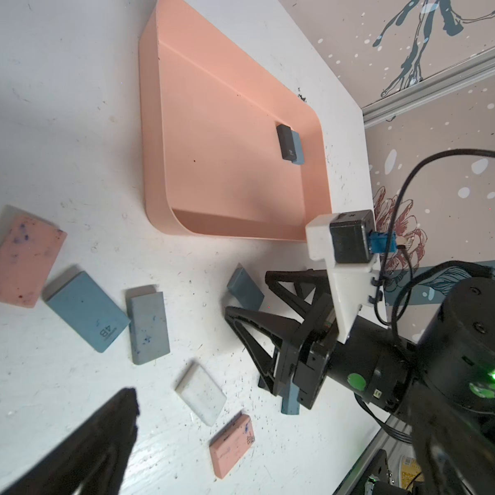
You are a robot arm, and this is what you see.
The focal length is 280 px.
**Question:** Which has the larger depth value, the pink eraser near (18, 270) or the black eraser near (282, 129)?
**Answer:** the black eraser

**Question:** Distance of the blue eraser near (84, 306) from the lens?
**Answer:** about 6.7 inches

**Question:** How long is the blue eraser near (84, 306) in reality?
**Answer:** about 1.7 inches

